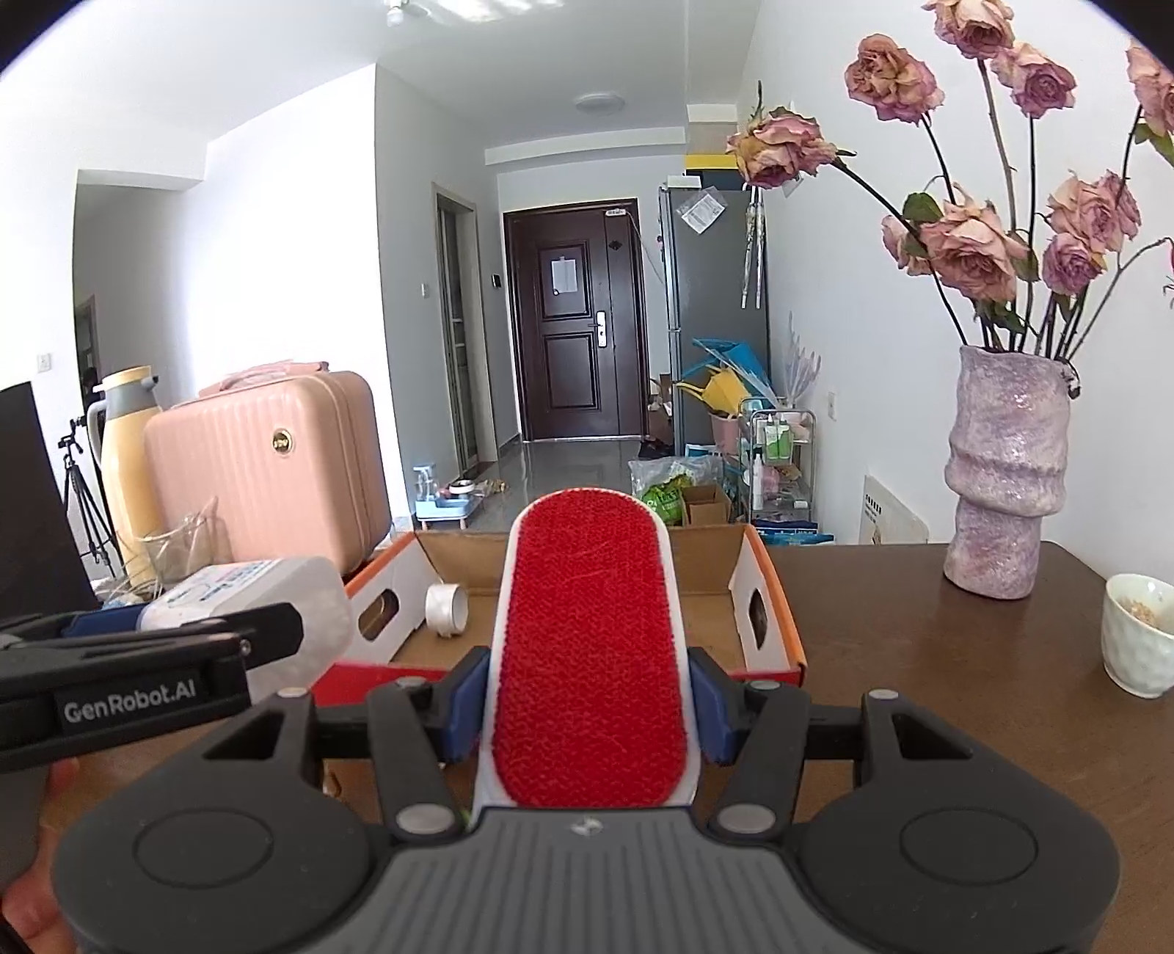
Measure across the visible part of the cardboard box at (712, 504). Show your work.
Physical size ≈ 20.0 cm
Edges: (683, 506), (730, 503)
Size in the image = √((730 - 683)² + (506 - 503)²) = 47 px
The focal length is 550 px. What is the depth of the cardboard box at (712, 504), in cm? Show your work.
Depth = focal length × physical size / size in the image = 550 × 20.0 / 47 = 234.0 cm
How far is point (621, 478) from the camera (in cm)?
366.9
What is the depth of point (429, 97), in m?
2.600
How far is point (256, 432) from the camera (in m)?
0.497
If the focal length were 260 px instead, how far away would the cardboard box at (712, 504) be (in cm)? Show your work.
Depth = focal length × physical size / size in the image = 260 × 20.0 / 47 = 110.6 cm
